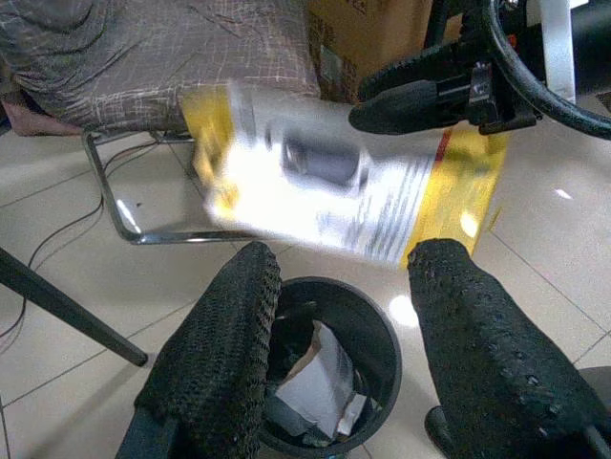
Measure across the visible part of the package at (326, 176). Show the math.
True span ≈ 19.3 cm
Opposite edges: (196, 153), (487, 206)
Apparent span = √((487 - 196)² + (206 - 153)²) = 296 px
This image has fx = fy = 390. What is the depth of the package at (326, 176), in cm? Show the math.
Distance = focal length × true span / apparent span = 390 × 19.3 / 296 = 25.4 cm
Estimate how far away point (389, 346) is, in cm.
57.9
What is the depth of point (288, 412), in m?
0.639
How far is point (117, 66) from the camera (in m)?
0.677
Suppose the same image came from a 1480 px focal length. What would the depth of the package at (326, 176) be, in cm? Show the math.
Distance = focal length × true span / apparent span = 1480 × 19.3 / 296 = 96.5 cm
